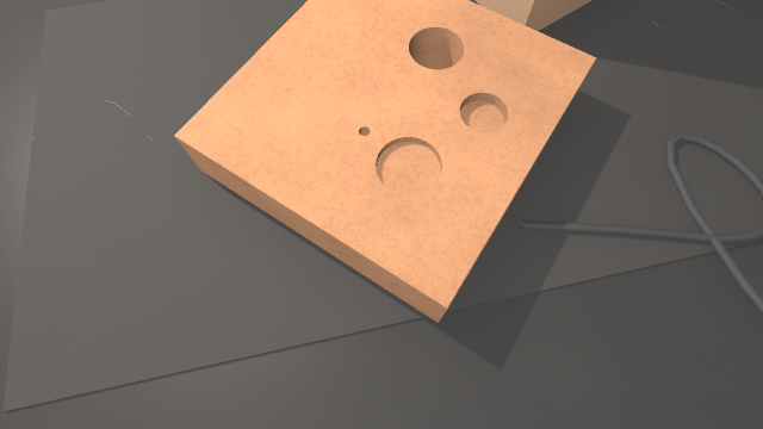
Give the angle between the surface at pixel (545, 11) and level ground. 90 degrees
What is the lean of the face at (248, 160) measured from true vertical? 90 degrees
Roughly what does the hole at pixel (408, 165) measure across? 3.7 centimetres
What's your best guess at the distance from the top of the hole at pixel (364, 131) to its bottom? 0.5 centimetres
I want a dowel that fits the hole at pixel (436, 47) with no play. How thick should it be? 3.5 centimetres
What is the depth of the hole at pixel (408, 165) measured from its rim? 0.5 centimetres
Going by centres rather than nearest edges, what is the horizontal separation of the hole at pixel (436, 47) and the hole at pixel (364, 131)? 7.8 centimetres
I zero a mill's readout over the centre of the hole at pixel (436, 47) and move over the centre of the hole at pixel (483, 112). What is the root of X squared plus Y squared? 5.6 centimetres
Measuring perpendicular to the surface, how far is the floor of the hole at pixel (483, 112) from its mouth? 0.8 centimetres
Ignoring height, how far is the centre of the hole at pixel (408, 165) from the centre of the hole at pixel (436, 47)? 8.8 centimetres
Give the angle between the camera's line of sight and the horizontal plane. 67 degrees
